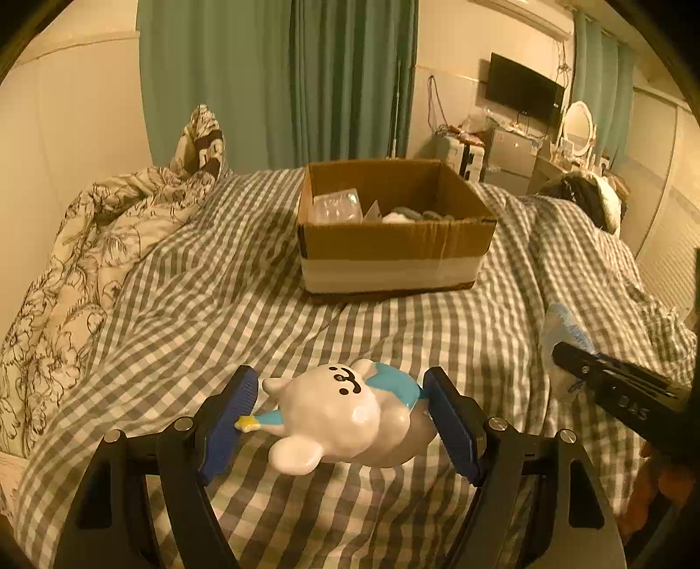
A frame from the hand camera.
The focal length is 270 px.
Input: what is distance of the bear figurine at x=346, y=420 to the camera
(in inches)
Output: 3.4 in.
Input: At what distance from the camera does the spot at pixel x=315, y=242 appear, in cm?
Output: 25.9 cm.
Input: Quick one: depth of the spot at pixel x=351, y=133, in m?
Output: 1.891 m.
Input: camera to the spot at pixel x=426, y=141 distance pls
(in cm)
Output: 181.0 cm.
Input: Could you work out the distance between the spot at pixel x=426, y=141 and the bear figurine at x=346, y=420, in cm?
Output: 227.5 cm.
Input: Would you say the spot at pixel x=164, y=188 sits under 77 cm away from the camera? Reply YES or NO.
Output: YES.
